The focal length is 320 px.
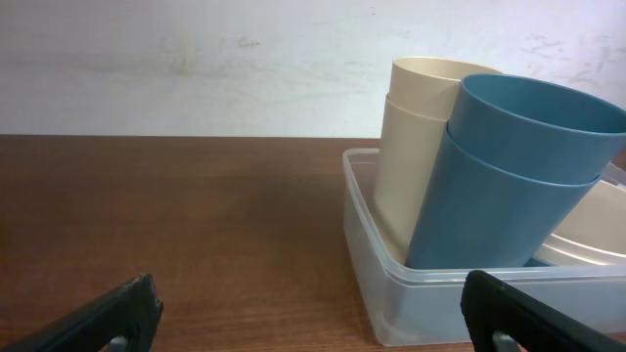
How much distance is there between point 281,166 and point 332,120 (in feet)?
0.537

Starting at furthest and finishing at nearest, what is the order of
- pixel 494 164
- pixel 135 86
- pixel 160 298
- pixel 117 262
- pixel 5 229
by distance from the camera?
pixel 135 86 > pixel 5 229 > pixel 117 262 > pixel 160 298 > pixel 494 164

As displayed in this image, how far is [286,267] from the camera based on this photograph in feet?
1.090

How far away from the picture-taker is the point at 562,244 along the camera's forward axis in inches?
9.75

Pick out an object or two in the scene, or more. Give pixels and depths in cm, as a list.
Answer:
- table (196, 225): 38.2 cm

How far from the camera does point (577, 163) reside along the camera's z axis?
16.0cm

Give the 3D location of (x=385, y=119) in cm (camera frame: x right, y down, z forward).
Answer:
(6.3, -5.0, 28.1)

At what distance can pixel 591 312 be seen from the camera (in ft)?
0.838

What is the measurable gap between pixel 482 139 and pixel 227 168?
15.90 inches

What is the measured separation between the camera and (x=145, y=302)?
88 mm

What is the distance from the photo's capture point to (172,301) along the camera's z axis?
11.34 inches

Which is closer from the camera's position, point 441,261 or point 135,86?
point 441,261

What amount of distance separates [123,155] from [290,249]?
1.152 ft

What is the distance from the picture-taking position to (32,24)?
1.582 ft

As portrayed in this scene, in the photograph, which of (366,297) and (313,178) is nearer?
(366,297)

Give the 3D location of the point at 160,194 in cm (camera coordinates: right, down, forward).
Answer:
(-21.0, 2.4, 43.2)

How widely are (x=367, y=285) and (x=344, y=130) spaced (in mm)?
401

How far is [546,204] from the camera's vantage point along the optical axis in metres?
0.181
